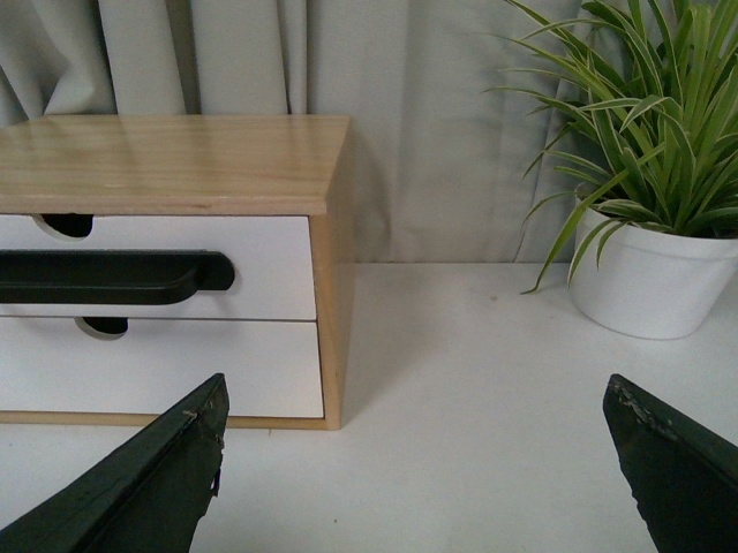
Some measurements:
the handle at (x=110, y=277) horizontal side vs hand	left
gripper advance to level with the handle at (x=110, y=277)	17.7 cm
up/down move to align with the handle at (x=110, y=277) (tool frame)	down: 7.3 cm
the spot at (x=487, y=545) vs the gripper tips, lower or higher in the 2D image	lower
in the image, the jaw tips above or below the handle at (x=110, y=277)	below
